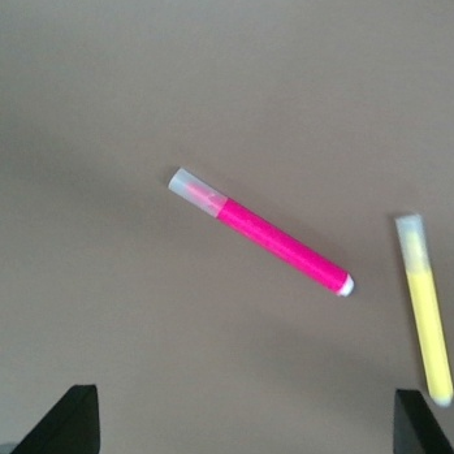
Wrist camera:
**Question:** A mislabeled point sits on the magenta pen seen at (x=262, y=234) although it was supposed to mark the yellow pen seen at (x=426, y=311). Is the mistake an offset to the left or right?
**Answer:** left

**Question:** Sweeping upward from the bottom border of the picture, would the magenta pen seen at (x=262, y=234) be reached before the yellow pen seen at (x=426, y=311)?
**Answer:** no

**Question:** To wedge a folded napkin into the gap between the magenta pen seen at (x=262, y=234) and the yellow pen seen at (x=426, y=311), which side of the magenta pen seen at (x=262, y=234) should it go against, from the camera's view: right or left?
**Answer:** right

